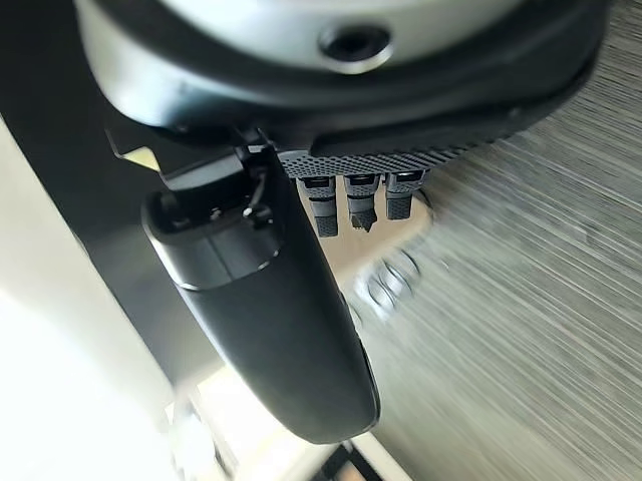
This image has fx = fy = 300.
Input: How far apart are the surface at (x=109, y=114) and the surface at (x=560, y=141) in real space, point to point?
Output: 0.733 meters
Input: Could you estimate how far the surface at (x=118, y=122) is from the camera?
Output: 0.061 meters
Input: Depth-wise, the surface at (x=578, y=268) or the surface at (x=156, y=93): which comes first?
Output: the surface at (x=156, y=93)
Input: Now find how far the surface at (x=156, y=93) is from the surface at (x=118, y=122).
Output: 0.016 meters
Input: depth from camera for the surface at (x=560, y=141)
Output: 0.570 meters
